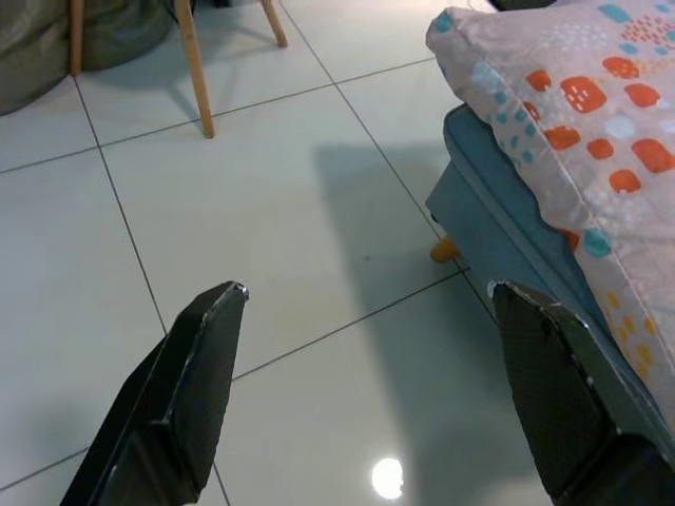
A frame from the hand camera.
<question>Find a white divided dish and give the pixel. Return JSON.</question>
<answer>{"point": null}</answer>
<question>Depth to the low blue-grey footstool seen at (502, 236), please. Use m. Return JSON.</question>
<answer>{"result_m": 0.591}</answer>
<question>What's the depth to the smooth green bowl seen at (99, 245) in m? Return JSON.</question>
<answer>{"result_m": null}</answer>
